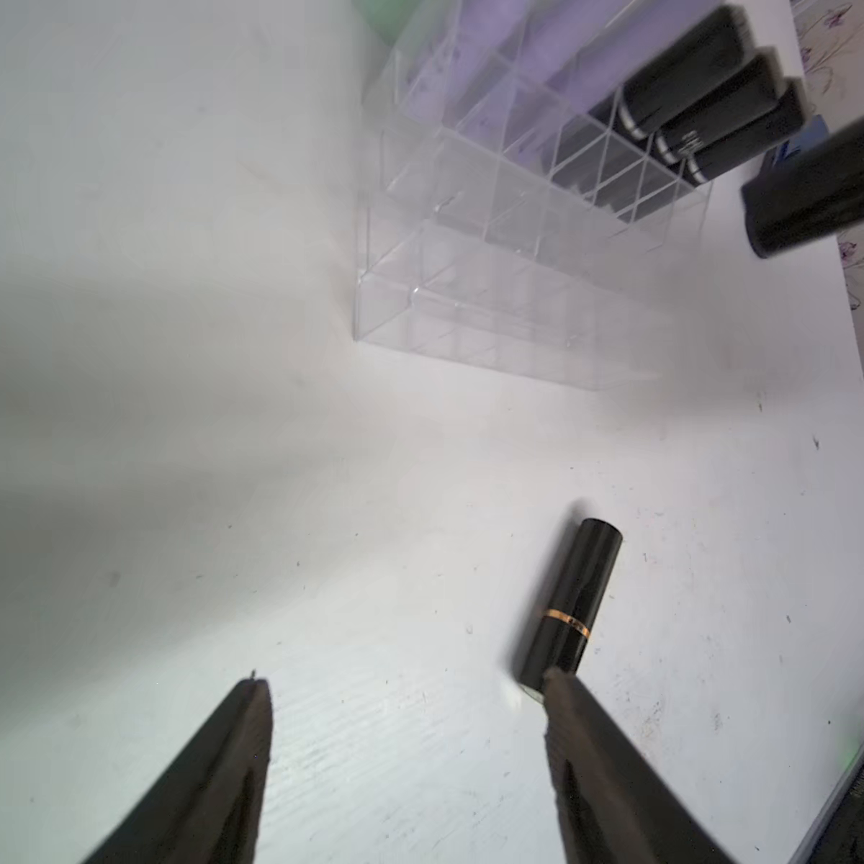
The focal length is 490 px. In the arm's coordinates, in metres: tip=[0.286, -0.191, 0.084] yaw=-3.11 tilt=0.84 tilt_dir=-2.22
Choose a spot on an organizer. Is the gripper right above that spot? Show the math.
Organizer: pixel (500, 298)
Spot straight below the gripper: (280, 626)
Gap right in the picture ≈ 0.095 m
Gap up in the picture ≈ 0.122 m
Picture right, in the arm's axes = (cos(yaw), sin(yaw)) = (cos(-3.11), sin(-3.11)) = (-1.000, -0.032)
Picture up, in the arm's axes = (-sin(yaw), cos(yaw)) = (0.032, -1.000)
Move = gap right × picture right + gap up × picture up = 0.095 × (-1.000, -0.032) + 0.122 × (0.032, -1.000) = (-0.091, -0.125) m
Target = tip + move = (0.286, -0.191) + (-0.091, -0.125) = (0.195, -0.316) m
Length of the move = √((-0.091)² + (-0.125)²) = 0.155 m
Lined up (within 0.02 m)? 0.155 ≥ 0.02, so no
